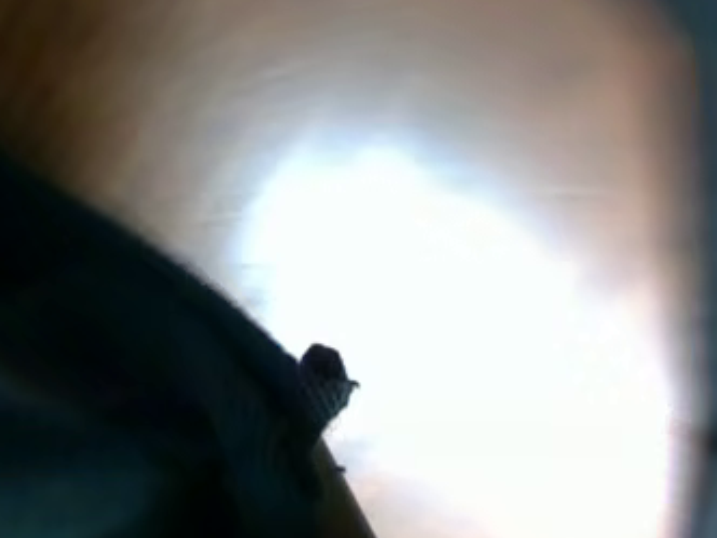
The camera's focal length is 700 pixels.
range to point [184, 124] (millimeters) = 141
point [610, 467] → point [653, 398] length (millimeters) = 28
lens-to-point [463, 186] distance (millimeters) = 166
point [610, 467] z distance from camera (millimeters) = 233
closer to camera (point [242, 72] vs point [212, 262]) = point [242, 72]
